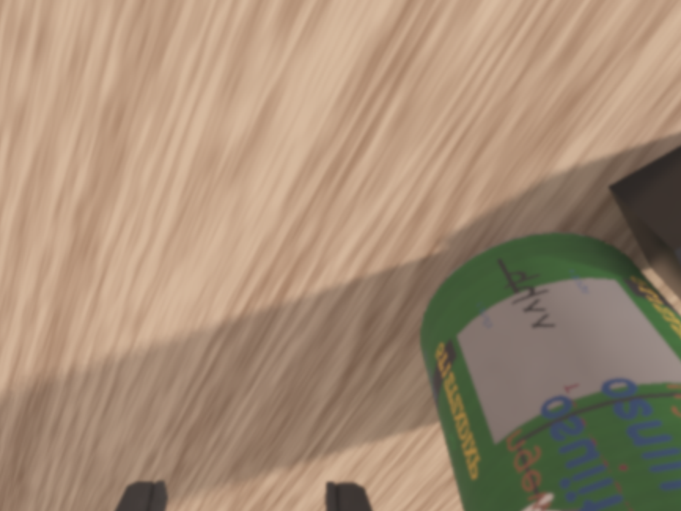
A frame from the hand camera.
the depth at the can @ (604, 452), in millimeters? Maybe 106 millimeters.
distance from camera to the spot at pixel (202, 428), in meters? 0.20 meters or so.
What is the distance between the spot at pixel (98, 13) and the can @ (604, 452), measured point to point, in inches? Roughly 5 inches.
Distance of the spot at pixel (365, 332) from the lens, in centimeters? About 18 centimeters from the camera.
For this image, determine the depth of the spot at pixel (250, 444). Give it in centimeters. 21 centimeters.
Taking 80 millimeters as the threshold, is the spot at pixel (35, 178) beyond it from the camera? yep
